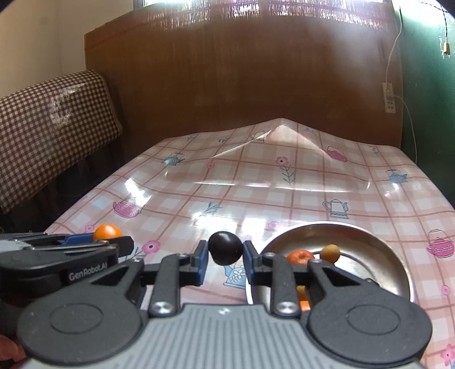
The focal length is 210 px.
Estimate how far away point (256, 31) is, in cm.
71.1
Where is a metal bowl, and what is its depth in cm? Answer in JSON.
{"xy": [378, 255], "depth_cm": 20.7}
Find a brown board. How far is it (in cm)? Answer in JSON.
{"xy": [242, 85], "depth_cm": 84.6}
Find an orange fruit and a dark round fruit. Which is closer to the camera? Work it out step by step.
Orange fruit: pixel (300, 256), depth ≈ 20.8 cm
Dark round fruit: pixel (225, 247), depth ≈ 13.2 cm
Depths: 13.2 < 20.8
Closer: dark round fruit
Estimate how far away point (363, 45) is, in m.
0.596
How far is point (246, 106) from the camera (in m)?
0.887
